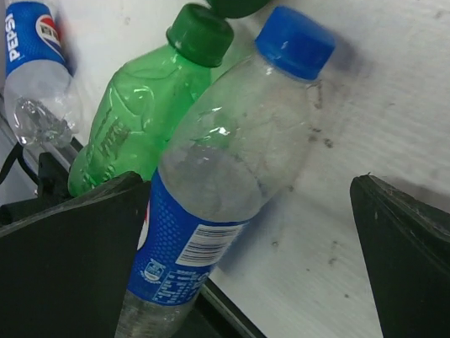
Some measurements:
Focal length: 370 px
Quick one: is the gripper right or left of the blue Pepsi label at 29,26 in the frame? Format: JSON -> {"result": "right"}
Horizontal centring check: should the blue cap at 294,42 move left or right, with the camera held still? Format: JSON -> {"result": "left"}
With respect to the camera, is the blue Pepsi label at 29,26 moved farther or closer when it's brought to the blue cap at 294,42? Format: JSON -> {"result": "closer"}
